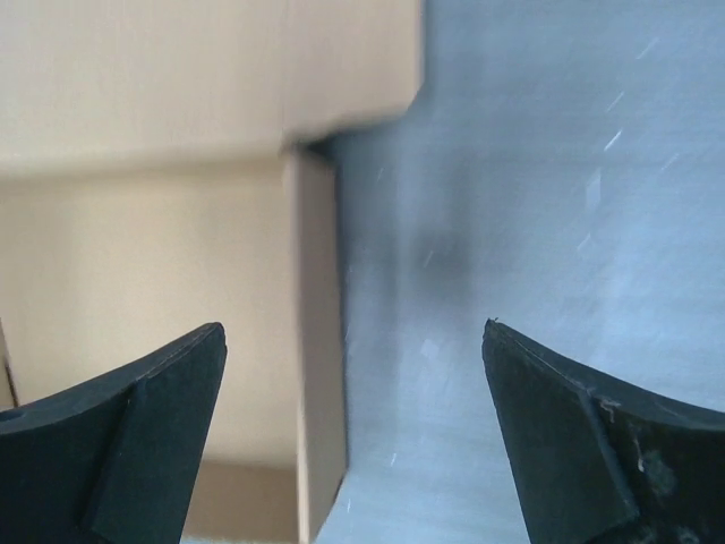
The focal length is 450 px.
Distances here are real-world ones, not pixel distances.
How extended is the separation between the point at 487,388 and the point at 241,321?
0.148m

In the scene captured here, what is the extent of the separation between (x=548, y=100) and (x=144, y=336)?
274mm

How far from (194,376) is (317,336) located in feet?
0.319

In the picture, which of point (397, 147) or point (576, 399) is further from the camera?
point (397, 147)

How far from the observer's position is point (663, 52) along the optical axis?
0.200 m

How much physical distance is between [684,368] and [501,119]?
152 mm

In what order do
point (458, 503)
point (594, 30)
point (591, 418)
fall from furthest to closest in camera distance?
point (458, 503)
point (594, 30)
point (591, 418)

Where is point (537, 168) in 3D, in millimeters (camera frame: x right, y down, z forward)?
(90, -54, 219)

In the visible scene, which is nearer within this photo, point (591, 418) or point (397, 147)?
point (591, 418)

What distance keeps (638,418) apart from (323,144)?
0.208m

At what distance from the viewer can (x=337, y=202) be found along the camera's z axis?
246mm

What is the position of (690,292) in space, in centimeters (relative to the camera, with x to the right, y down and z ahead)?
(16.0, 0.8, 21.1)

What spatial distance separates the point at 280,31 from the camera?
9.32 inches

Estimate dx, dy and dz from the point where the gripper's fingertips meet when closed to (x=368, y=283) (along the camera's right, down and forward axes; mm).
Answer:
(9, -14, 99)

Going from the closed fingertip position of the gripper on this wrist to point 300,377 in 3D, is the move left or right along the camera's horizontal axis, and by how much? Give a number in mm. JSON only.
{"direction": "left", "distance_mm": 22}

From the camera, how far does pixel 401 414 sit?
0.255 meters

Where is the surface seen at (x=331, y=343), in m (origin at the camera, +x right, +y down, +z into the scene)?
(-0.013, 0.036, 0.239)

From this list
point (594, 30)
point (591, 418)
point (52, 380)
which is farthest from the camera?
point (52, 380)

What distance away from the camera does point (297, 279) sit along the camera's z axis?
0.636 ft

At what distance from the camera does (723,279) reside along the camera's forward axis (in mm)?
207

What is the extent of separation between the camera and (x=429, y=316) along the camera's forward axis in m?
0.243

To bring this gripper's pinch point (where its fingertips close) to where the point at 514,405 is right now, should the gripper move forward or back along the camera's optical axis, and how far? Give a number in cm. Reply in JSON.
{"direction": "back", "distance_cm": 2.9}

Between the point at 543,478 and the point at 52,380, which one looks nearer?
the point at 543,478

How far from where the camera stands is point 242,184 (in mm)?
258

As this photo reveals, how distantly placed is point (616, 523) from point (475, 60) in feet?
0.684

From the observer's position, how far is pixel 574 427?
0.285ft

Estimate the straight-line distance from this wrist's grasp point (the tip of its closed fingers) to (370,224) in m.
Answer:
0.105
